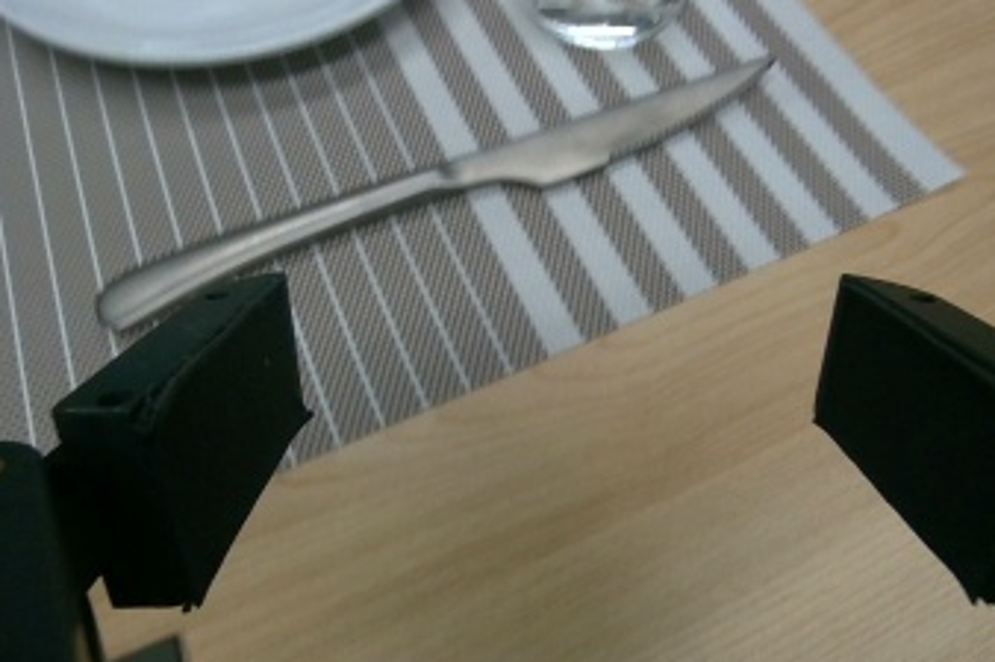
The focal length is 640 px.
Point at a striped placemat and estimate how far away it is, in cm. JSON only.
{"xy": [45, 169], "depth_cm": 21.0}
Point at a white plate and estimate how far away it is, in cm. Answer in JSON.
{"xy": [178, 7], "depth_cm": 23.6}
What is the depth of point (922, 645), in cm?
15.7
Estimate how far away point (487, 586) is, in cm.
16.1
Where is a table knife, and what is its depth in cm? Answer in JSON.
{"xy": [487, 169], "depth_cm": 20.5}
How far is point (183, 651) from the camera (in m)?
0.155
